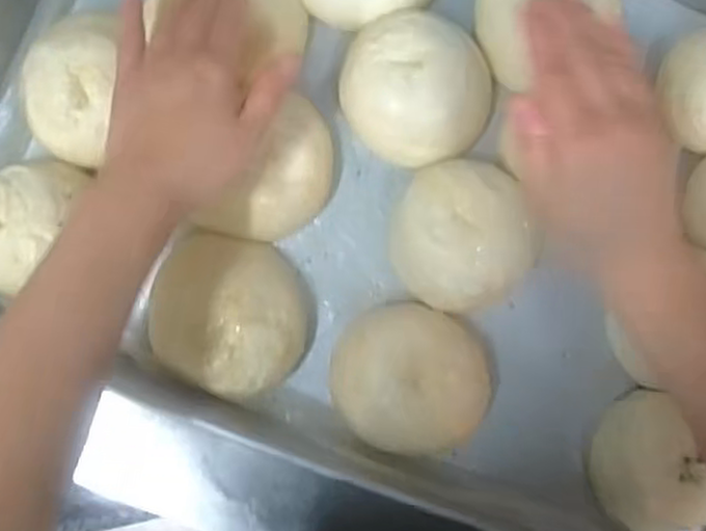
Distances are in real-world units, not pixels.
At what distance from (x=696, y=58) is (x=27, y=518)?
0.474 metres

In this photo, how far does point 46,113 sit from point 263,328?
0.643 ft

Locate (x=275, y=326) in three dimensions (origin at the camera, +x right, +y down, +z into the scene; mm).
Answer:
(-48, 37, 480)

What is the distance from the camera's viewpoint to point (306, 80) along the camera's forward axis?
521 millimetres

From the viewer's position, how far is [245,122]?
41.4 cm

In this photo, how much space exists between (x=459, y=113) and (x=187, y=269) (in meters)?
0.209

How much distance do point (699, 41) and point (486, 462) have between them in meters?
0.328

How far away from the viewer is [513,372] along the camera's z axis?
0.517m

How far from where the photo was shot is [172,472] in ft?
4.785

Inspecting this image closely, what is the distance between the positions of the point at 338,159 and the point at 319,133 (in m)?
0.034

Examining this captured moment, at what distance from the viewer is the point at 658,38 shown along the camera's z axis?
51.3cm

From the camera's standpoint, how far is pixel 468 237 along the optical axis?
47.2cm

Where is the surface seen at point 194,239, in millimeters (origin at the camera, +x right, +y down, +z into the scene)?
(-106, -20, 506)

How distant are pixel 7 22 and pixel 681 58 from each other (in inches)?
18.05

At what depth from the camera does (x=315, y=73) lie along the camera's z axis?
0.519 metres

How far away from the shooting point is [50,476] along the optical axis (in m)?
0.359

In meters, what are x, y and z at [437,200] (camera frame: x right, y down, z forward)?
(0.056, -0.044, 0.475)

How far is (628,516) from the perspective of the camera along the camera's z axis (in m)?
0.472
